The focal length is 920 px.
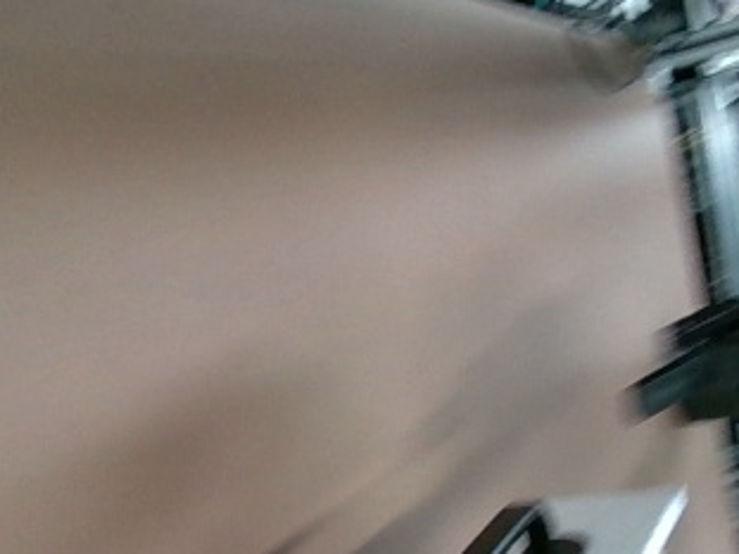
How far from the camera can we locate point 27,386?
0.35 meters

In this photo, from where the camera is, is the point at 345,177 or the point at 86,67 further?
the point at 345,177

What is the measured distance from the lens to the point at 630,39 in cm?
130.0

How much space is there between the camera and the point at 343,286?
0.56 metres

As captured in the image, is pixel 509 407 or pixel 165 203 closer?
pixel 165 203

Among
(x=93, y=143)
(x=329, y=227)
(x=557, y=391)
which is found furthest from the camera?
(x=557, y=391)

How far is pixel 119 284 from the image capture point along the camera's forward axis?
1.322ft

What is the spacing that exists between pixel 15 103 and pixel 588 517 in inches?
11.51

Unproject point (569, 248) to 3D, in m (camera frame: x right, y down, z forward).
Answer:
(0.200, -0.027, 0.939)

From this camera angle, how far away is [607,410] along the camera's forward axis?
970mm

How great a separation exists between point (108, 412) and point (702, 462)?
112.7cm

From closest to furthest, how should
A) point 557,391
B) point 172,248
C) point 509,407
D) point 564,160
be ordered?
point 172,248
point 509,407
point 557,391
point 564,160

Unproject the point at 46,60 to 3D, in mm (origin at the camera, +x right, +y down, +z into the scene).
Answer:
(-133, -88, 392)

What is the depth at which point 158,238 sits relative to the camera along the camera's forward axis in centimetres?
42.9

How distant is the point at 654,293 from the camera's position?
1220 mm

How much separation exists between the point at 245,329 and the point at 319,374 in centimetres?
6.8

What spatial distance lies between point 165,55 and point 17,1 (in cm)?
8.4

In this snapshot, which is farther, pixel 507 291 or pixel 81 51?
pixel 507 291

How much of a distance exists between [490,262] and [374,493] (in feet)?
0.88

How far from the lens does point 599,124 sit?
1.10 meters

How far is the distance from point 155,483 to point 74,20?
0.664 feet

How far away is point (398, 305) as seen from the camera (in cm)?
61.5

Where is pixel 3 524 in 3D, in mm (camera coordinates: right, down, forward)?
(-135, 91, 330)
